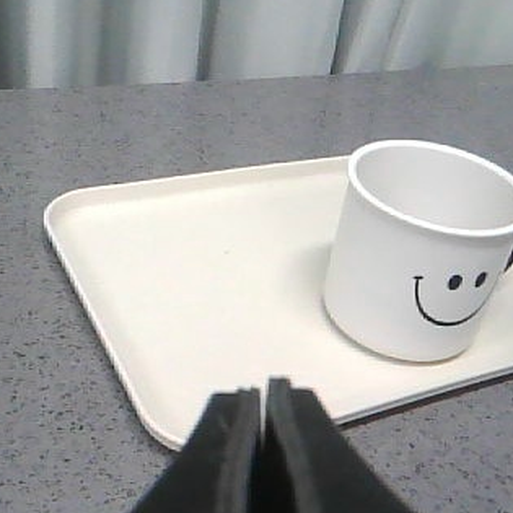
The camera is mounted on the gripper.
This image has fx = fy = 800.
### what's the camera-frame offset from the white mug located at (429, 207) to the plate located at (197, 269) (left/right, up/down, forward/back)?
13.0 cm left, 3.5 cm down and 0.8 cm forward.

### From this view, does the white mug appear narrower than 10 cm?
Yes.

